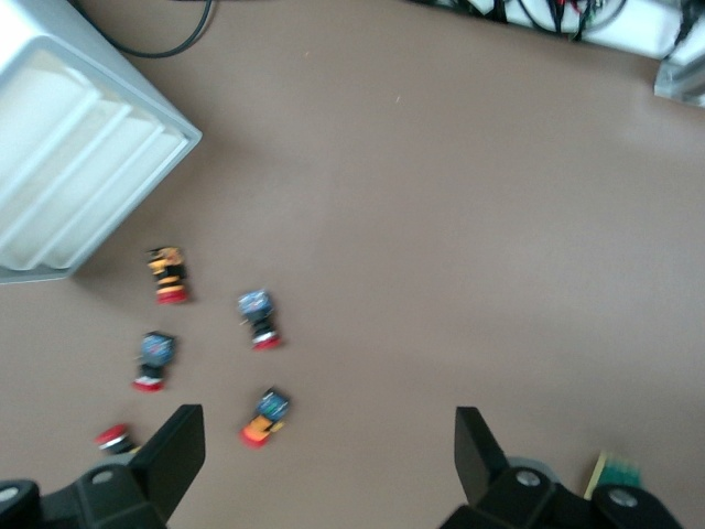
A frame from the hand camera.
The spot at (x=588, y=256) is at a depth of 0.579 m.
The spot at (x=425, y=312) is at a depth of 0.592 m.
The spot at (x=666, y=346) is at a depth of 0.579 m.
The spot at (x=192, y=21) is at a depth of 0.587 m.
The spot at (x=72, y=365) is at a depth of 0.619 m.
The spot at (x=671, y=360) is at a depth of 0.579 m.
